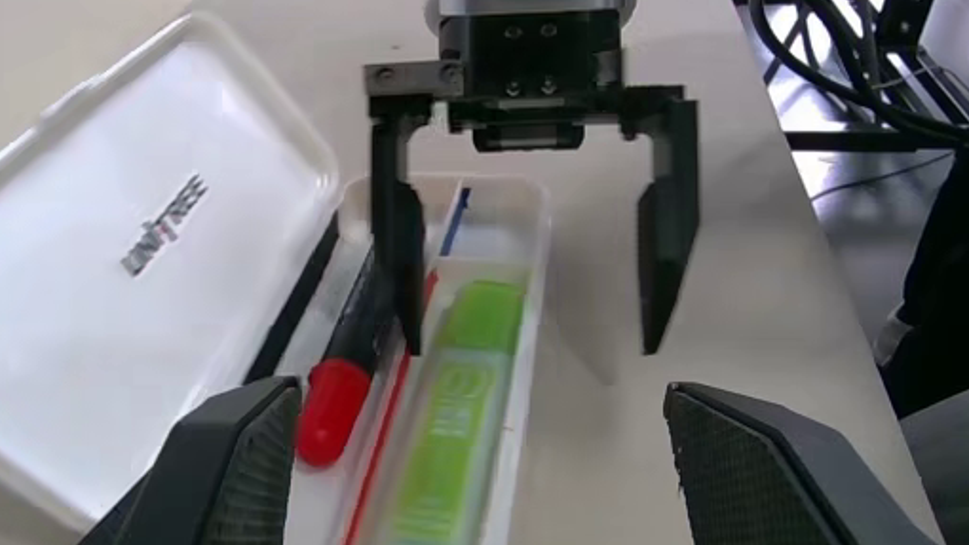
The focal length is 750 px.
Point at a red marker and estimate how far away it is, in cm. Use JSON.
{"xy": [350, 357], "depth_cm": 24.4}
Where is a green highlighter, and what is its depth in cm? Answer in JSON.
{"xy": [455, 430], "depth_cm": 22.7}
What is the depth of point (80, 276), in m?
0.186
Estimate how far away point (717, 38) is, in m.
0.439
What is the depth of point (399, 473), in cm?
21.6
